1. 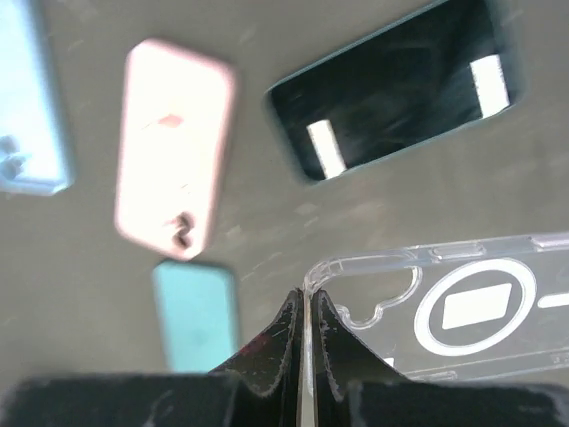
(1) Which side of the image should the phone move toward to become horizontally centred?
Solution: Left
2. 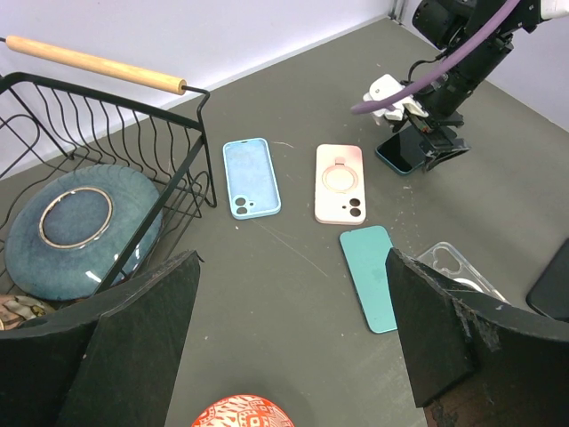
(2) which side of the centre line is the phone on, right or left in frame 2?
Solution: Right
